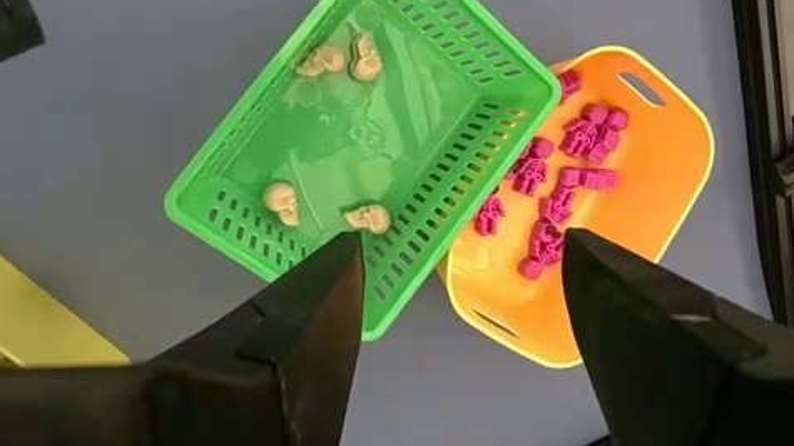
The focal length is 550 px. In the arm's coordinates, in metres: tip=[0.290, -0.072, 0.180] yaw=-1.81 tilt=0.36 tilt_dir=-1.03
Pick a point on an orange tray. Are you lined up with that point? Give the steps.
Orange tray: at (510, 306)
Going straight down, the gripper lands at: (338, 170)
Gap right in the image ≈ 0.100 m
Gap up in the image ≈ -0.082 m
Image right, in the arm's axes = (cos(yaw), sin(yaw)) = (cos(-1.81), sin(-1.81)) = (-0.237, -0.972)
Image up, in the arm's axes = (-sin(yaw), cos(yaw)) = (0.972, -0.237)
Move = gap right × image right + gap up × image up = 0.100 × (-0.237, -0.972) + (-0.082) × (0.972, -0.237) = (-0.103, -0.078) m
New position = tip + move = (0.290, -0.072) + (-0.103, -0.078) = (0.187, -0.150) m
Distance to move = √((-0.103)² + (-0.078)²) = 0.129 m
Lined up (within 0.02 m)? 0.129 ≥ 0.02, so no
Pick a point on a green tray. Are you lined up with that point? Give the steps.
Green tray: at (407, 141)
Going straight down, the gripper lands at: (338, 170)
Gap right in the image ≈ 0.037 m
Gap up in the image ≈ 0.015 m
Image right, in the arm's axes = (cos(yaw), sin(yaw)) = (cos(-1.81), sin(-1.81)) = (-0.237, -0.972)
Image up, in the arm's axes = (-sin(yaw), cos(yaw)) = (0.972, -0.237)
Move = gap right × image right + gap up × image up = 0.037 × (-0.237, -0.972) + 0.015 × (0.972, -0.237) = (0.006, -0.040) m
New position = tip + move = (0.290, -0.072) + (0.006, -0.040) = (0.296, -0.112) m
Distance to move = √(0.006² + (-0.040)²) = 0.040 m
Lined up (within 0.02 m)? 0.040 ≥ 0.02, so no
